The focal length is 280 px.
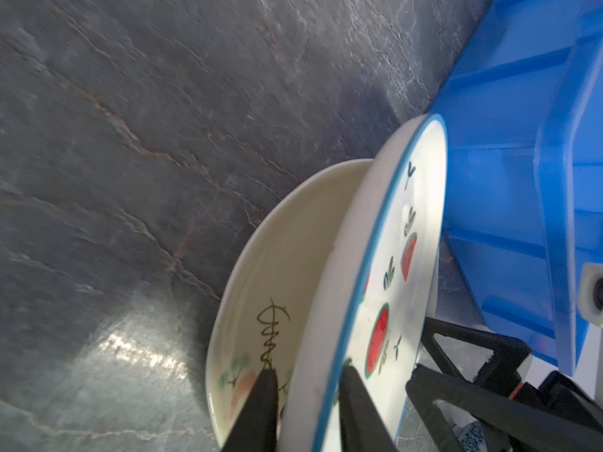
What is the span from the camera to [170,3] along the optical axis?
0.11m

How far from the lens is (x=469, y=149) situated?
17.4 cm

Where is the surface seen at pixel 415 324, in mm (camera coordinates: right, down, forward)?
(94, 75, 228)

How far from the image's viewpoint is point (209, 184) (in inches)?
5.18

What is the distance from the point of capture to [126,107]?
10.8cm

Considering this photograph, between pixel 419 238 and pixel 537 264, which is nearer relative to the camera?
pixel 419 238

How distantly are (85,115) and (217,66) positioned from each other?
5.5cm

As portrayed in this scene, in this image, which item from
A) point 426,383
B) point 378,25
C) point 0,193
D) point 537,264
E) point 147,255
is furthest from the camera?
point 537,264

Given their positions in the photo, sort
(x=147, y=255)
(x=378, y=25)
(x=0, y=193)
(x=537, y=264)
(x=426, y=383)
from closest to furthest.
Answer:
1. (x=0, y=193)
2. (x=147, y=255)
3. (x=426, y=383)
4. (x=378, y=25)
5. (x=537, y=264)

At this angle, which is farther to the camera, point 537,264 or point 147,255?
point 537,264

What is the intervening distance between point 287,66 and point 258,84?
0.067 ft

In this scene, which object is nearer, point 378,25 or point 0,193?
point 0,193

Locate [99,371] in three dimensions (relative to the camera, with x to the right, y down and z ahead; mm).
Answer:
(-84, 57, 117)

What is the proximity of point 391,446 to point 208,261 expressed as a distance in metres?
0.10

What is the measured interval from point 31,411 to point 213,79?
0.14m

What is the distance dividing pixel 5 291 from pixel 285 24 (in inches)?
6.12

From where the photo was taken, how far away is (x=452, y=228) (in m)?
0.26

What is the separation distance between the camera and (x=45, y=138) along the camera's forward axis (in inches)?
3.78

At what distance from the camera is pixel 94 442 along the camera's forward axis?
0.394 feet

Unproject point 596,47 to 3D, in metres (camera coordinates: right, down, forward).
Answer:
(0.155, -0.087, 0.144)

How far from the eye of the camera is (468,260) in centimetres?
29.0

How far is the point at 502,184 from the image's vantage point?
7.05 inches
